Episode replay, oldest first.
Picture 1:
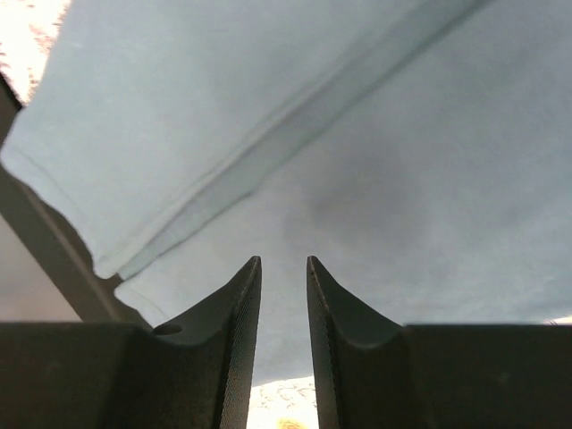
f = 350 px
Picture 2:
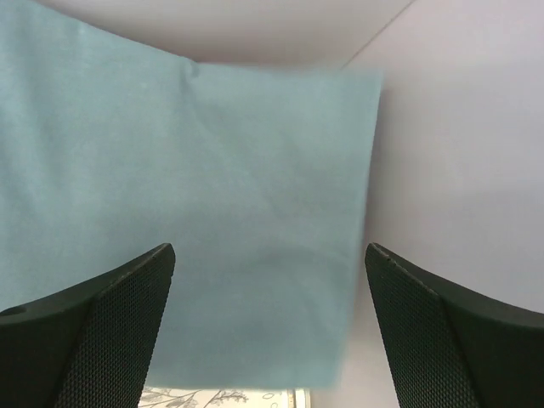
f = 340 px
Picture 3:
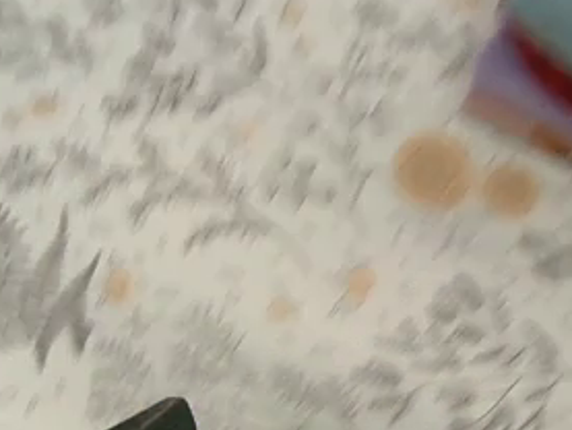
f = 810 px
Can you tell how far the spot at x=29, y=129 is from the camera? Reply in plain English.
I'd say 43.0 cm.
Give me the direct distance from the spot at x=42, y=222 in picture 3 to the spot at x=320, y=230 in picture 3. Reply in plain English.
13.4 cm
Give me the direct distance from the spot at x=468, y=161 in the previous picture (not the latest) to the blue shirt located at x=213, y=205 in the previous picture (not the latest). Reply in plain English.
About 16.8 cm apart.
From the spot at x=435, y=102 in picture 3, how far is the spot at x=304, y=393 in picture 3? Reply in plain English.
I get 16.0 cm.
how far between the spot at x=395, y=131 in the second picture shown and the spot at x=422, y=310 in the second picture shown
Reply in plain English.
Best guess: 17.3 cm.
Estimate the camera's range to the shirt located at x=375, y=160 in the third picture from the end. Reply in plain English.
Somewhere near 15.8 cm.
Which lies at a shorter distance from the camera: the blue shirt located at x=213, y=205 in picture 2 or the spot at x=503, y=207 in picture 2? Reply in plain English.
The spot at x=503, y=207 in picture 2 is the nearer one.
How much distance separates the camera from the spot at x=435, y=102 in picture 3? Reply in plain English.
Depth: 41.4 cm.
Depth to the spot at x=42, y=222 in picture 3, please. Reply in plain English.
I'd estimate 42.0 cm.
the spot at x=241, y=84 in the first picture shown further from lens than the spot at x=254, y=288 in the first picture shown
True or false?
True
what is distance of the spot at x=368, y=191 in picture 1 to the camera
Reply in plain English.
About 16.6 cm from the camera.
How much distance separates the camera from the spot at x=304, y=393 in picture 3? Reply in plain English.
Its depth is about 39.2 cm.
